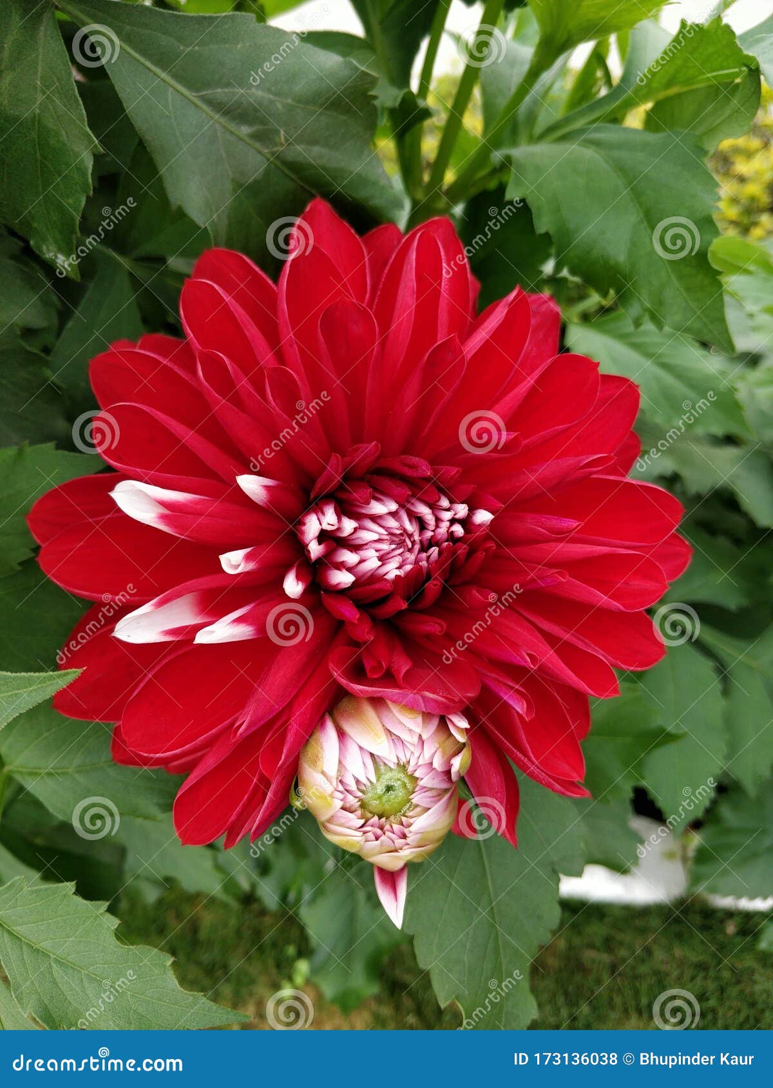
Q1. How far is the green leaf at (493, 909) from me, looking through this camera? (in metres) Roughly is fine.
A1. The depth is 0.32 metres.

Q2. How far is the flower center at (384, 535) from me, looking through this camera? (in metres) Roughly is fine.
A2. The depth is 0.27 metres.

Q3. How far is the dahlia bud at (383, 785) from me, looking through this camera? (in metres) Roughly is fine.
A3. The depth is 0.26 metres.

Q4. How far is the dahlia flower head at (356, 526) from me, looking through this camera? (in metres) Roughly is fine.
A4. The depth is 0.27 metres.

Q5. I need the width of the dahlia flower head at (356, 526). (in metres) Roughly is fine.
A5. I'd say 0.14 metres.

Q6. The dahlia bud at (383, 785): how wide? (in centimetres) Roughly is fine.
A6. 3 centimetres or so.

